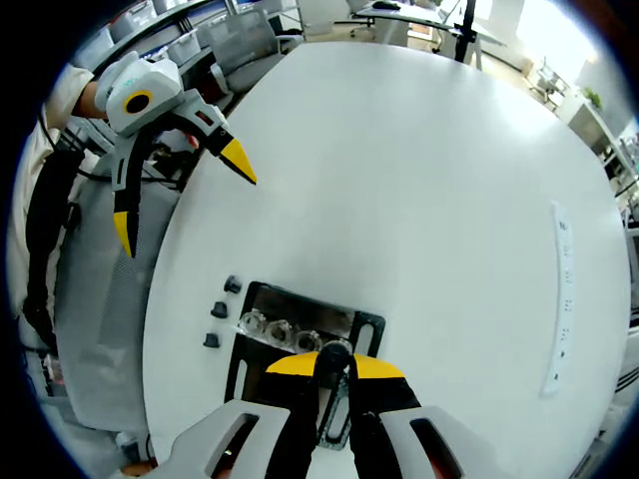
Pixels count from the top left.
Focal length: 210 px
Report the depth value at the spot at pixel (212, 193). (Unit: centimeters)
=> 24.8 cm
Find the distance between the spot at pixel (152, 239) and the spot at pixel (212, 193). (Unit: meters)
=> 0.132 m
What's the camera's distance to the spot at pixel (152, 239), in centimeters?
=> 24.5 cm
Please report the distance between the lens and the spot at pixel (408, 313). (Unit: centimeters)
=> 18.5 cm
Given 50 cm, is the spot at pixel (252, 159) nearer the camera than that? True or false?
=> true
